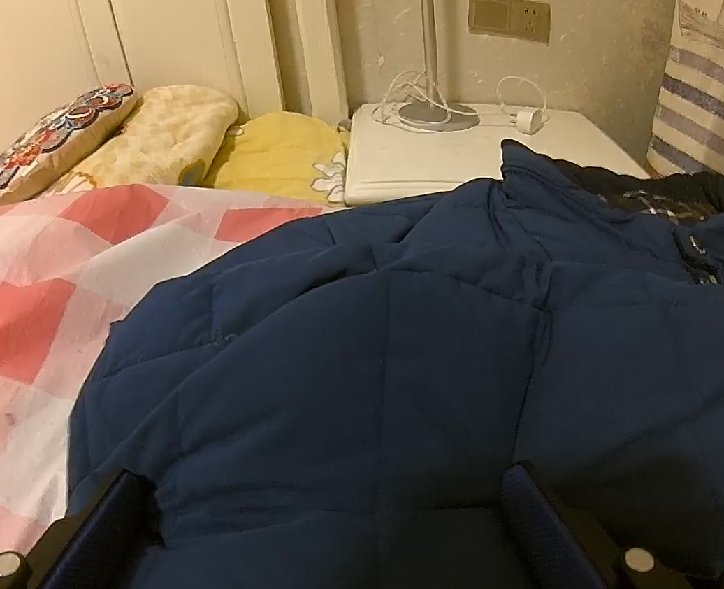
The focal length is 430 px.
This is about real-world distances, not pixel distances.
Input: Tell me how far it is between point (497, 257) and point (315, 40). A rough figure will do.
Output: About 0.77 m, straight-line.
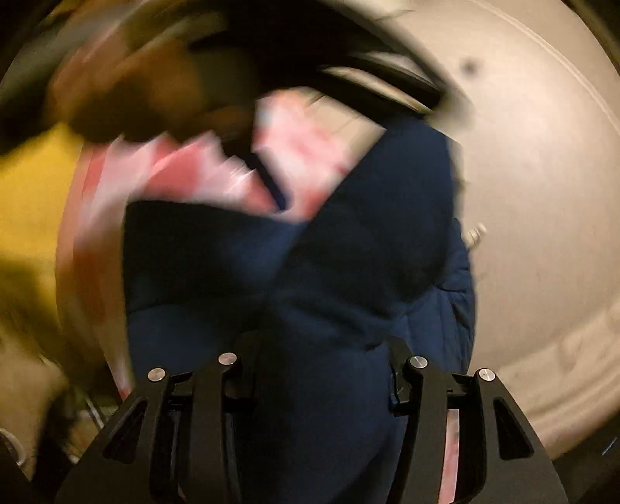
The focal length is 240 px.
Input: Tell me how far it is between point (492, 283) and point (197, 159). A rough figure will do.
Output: About 1.35 m, straight-line.
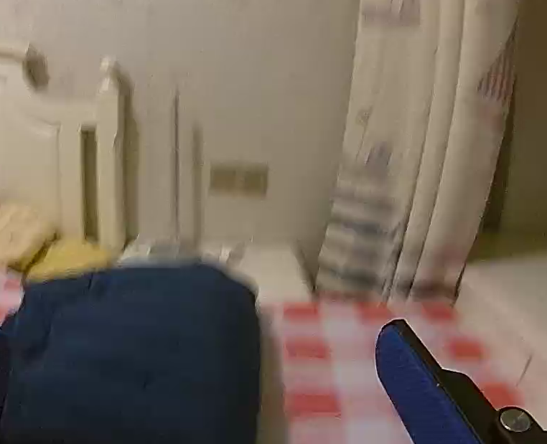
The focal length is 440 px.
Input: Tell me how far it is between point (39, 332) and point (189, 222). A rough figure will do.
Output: About 1.02 m, straight-line.
